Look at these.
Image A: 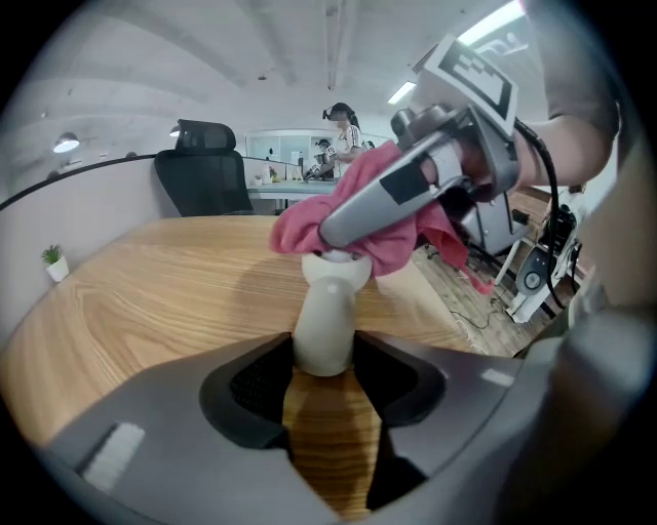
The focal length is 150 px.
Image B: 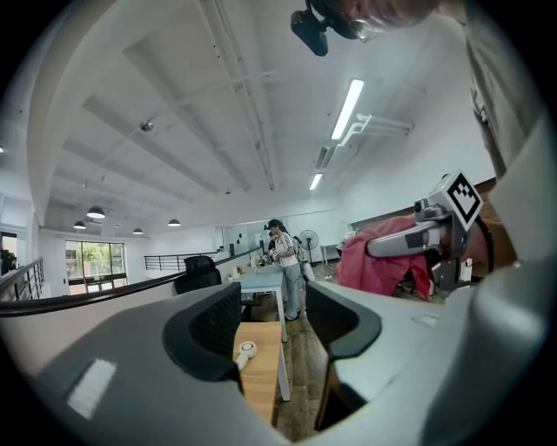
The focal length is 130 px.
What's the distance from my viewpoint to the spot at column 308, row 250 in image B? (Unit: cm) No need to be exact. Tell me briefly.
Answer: About 512 cm from the camera.
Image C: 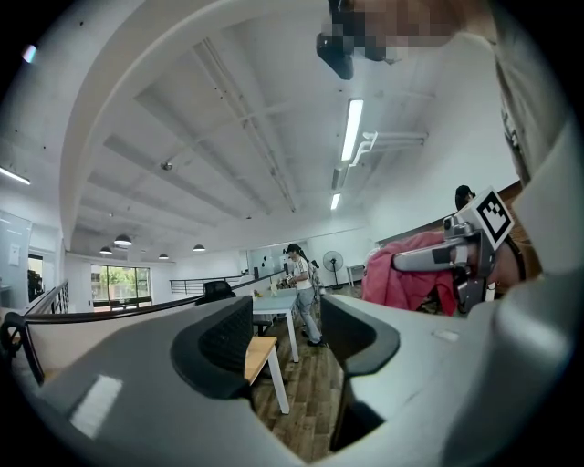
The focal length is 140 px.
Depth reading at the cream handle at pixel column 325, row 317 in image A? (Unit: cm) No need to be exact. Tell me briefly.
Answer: Roughly 10 cm.
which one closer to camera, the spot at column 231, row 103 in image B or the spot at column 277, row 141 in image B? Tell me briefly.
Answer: The spot at column 231, row 103 in image B, I think.
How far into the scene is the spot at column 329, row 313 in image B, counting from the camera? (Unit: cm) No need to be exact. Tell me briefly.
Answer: 7 cm from the camera.
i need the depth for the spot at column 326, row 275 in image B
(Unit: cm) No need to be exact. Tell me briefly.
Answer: 364 cm, roughly.
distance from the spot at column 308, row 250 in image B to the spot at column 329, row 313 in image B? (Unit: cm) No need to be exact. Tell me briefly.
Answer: 533 cm or so.
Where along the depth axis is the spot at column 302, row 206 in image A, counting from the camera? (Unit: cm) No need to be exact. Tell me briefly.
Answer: 13 cm, roughly.
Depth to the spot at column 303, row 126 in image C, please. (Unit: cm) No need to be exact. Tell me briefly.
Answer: 209 cm.
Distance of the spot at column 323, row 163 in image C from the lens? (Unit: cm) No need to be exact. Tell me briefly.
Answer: Roughly 315 cm.
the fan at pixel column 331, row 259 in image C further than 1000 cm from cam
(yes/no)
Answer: No.
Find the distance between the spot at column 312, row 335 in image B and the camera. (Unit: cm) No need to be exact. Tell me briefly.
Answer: That's 134 cm.
